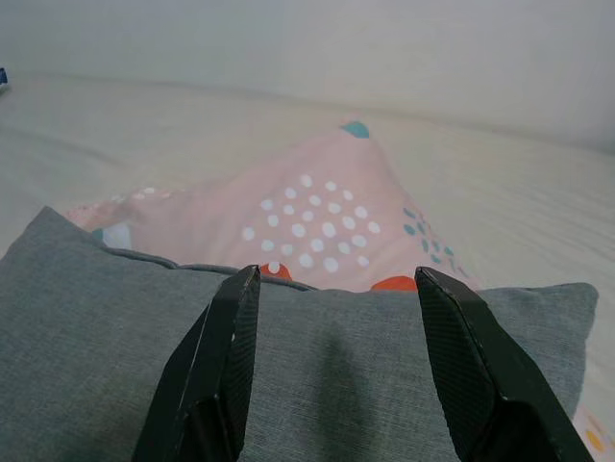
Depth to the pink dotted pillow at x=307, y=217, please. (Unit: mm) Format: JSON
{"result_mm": 369}
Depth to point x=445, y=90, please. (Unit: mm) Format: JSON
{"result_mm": 870}
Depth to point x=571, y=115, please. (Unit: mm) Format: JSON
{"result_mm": 919}
